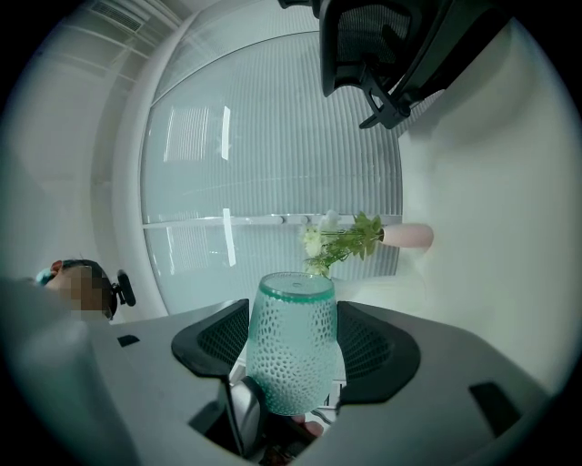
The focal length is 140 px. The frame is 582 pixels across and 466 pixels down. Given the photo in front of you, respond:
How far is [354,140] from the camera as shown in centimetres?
40.9

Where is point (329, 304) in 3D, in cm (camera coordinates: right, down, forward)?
(2.4, 4.4, 7.7)

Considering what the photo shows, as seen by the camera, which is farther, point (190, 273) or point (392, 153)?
point (190, 273)

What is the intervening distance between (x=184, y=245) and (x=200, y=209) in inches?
14.62

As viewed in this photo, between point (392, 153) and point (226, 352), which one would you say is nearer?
point (226, 352)

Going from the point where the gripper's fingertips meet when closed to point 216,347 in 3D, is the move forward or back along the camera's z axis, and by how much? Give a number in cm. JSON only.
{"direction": "back", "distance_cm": 5.2}

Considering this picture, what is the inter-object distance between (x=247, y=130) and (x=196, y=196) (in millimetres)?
487

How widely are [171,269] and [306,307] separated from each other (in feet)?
5.084

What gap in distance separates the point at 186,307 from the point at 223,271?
885mm

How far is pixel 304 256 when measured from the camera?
22.47 inches

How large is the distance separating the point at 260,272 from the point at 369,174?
64.0cm

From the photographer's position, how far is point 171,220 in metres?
0.875

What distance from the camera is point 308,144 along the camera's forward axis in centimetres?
46.7

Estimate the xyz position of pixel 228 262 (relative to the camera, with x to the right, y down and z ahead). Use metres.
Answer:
(-0.357, 0.169, 0.731)

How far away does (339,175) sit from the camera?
455 mm

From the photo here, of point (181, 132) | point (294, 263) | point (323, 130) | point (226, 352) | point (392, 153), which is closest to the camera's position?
point (226, 352)

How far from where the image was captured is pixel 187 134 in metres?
0.673

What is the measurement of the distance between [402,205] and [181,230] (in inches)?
50.47

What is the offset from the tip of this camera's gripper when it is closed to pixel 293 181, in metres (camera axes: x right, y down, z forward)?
(0.015, -0.256, 0.413)

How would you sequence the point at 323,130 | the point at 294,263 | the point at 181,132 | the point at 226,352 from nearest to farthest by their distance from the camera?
the point at 226,352 < the point at 323,130 < the point at 294,263 < the point at 181,132

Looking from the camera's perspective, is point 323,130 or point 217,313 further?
point 323,130

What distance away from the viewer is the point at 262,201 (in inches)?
22.97

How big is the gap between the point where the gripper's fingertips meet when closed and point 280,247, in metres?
0.497

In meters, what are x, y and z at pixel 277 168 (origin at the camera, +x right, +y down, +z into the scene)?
(-0.056, -0.263, 0.530)

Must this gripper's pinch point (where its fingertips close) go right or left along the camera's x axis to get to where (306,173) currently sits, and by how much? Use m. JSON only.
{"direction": "right", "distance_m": 0.063}

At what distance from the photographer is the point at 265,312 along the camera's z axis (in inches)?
2.97

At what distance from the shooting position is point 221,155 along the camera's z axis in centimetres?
61.0
